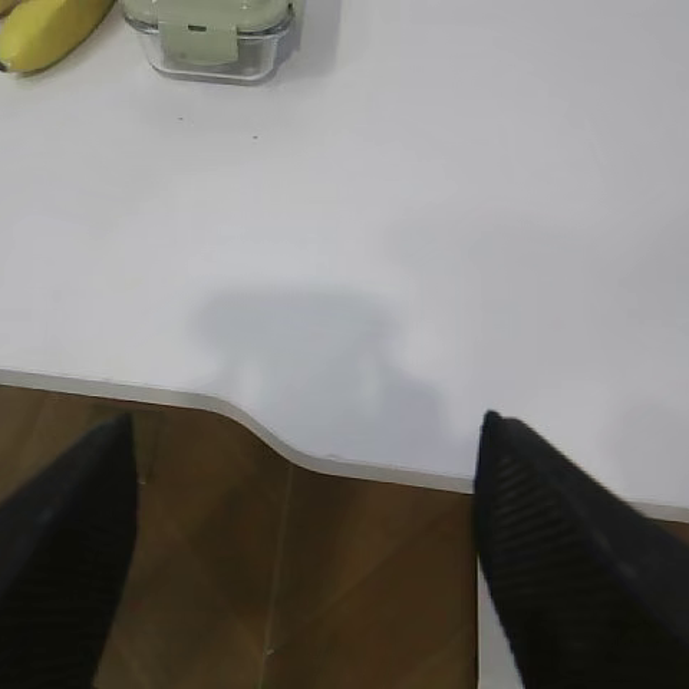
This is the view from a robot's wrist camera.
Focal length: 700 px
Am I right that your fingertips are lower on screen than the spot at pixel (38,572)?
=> No.
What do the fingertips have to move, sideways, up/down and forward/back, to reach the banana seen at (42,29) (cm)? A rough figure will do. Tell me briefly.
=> Head 16 centimetres left, 5 centimetres up and 38 centimetres forward.
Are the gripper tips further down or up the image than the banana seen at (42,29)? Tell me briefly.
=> In the image, the gripper tips appear further down.
